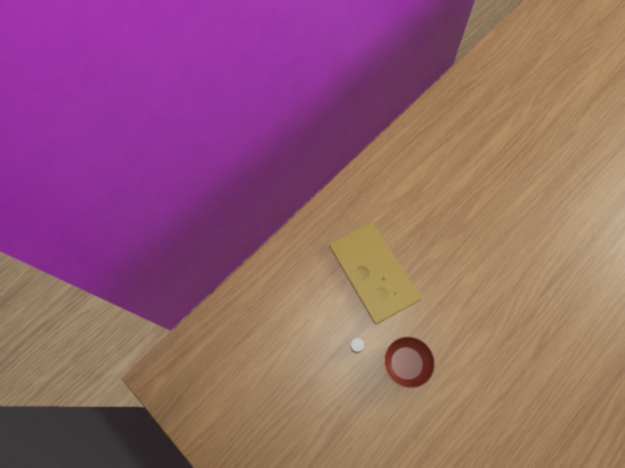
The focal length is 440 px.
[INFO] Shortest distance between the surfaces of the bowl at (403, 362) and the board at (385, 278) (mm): 41mm
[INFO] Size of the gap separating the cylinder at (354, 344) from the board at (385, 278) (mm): 38mm
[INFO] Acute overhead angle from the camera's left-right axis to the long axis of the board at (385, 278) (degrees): 62 degrees
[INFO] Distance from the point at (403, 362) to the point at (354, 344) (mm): 88mm
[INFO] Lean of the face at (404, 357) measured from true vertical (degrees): 90 degrees
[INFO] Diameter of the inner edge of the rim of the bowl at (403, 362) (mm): 79mm
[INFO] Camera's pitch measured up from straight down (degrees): 22 degrees
